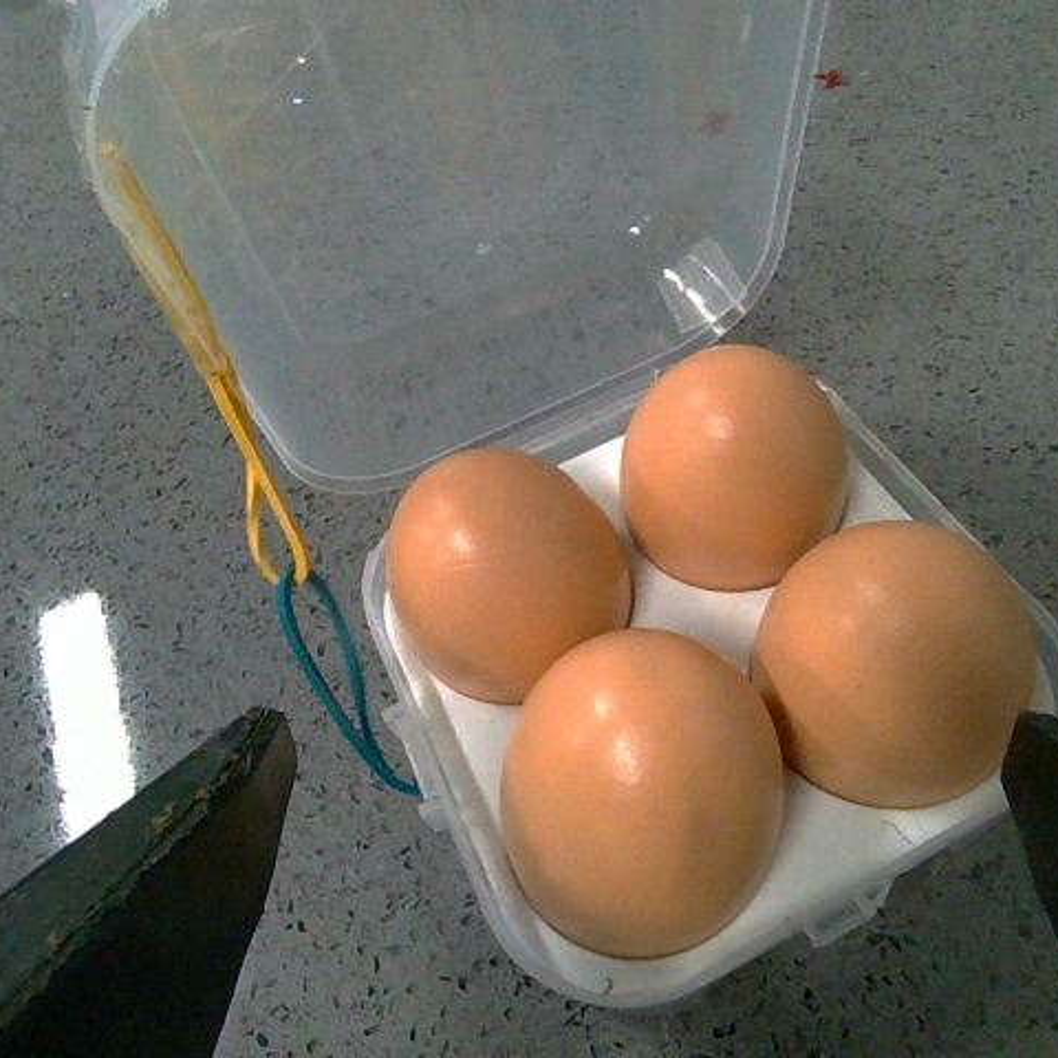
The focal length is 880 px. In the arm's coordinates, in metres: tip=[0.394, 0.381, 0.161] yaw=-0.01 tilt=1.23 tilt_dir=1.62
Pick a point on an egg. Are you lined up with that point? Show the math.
Egg: pixel (646, 781)
Spot straight below the gripper: (640, 790)
Offset right in the image ≈ 0.001 m
Offset up in the image ≈ 0.001 m
Image right, in the arm's axes = (cos(yaw), sin(yaw)) = (cos(-0.01), sin(-0.01)) = (1.000, -0.010)
Image up, in the arm's axes = (-sin(yaw), cos(yaw)) = (0.010, 1.000)
Move = offset right · image right + offset up · image up = 0.001 · (1.000, -0.010) + 0.001 · (0.010, 1.000) = (0.001, 0.001) m
Target = tip + move = (0.394, 0.381) + (0.001, 0.001) = (0.395, 0.382) m
Distance to move = √(0.001² + 0.001²) = 0.001 m
Lined up (within 0.02 m)? 0.001 < 0.02, so yes
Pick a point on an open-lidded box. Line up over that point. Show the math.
Open-lidded box: pixel (858, 862)
Spot straight below the gripper: (640, 790)
Offset right in the image ≈ 0.029 m
Offset up in the image ≈ -0.003 m
Image right, in the arm's axes = (cos(yaw), sin(yaw)) = (cos(-0.01), sin(-0.01)) = (1.000, -0.010)
Image up, in the arm's axes = (-sin(yaw), cos(yaw)) = (0.010, 1.000)
Move = offset right · image right + offset up · image up = 0.029 · (1.000, -0.010) + (-0.003) · (0.010, 1.000) = (0.029, -0.003) m
Target = tip + move = (0.394, 0.381) + (0.029, -0.003) = (0.423, 0.378) m
Distance to move = √(0.029² + (-0.003)²) = 0.029 m
Lined up before moving (within 0.02 m)? 0.029 ≥ 0.02, so no
